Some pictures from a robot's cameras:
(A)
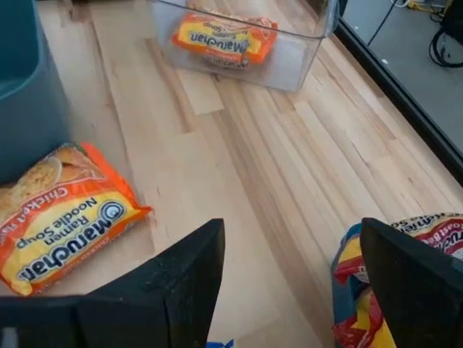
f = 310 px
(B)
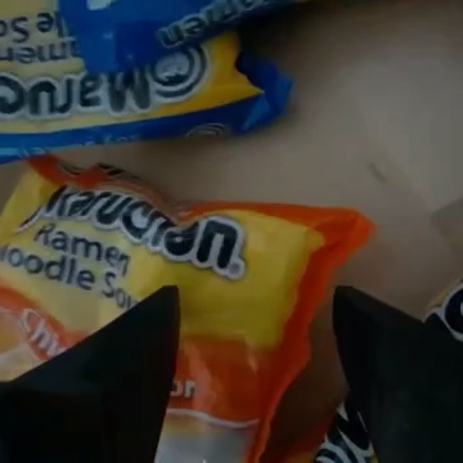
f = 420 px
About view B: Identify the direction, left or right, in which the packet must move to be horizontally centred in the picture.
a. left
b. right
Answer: b
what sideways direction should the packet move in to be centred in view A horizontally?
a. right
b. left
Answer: a
